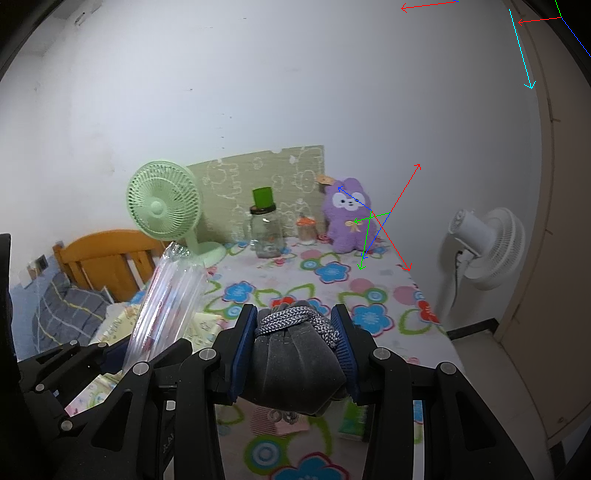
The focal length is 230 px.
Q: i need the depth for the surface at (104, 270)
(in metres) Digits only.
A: 0.796
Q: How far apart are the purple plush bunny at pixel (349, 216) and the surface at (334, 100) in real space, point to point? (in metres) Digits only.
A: 0.350
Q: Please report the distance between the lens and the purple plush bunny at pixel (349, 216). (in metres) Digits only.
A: 0.578
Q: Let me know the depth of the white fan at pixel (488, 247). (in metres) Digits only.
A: 0.513
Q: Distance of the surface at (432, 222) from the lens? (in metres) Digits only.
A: 0.698
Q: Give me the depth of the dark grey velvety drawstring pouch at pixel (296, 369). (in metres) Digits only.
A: 0.084
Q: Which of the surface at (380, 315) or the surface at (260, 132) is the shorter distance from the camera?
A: surface at (380, 315)
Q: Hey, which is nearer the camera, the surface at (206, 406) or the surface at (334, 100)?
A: surface at (206, 406)
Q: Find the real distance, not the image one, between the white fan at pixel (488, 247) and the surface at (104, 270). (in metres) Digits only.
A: 1.525
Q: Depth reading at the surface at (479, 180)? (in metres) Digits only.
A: 0.609
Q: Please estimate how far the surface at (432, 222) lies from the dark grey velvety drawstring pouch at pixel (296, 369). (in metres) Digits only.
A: 0.804
